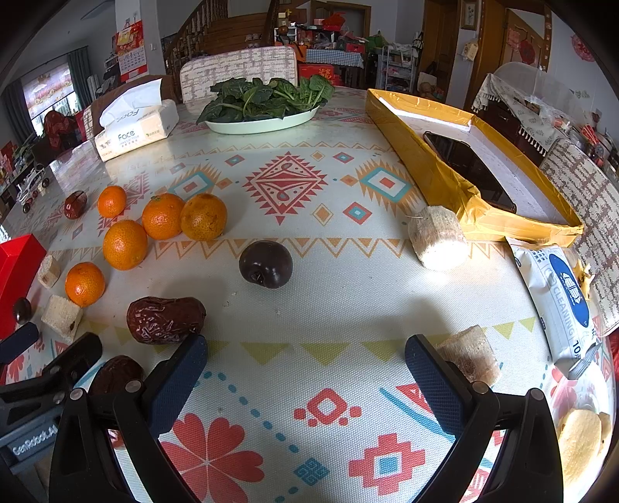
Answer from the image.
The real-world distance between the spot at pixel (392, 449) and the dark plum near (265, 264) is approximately 11.3 cm.
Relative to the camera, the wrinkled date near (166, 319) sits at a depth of 9.9 cm.
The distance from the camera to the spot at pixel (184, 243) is 15.8 cm.
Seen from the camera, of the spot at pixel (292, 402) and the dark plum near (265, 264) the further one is the dark plum near (265, 264).
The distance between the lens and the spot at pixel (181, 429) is 8.6 cm.
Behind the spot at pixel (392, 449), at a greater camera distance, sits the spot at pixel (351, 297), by 5.0 cm.
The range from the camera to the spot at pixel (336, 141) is 25.2 cm.
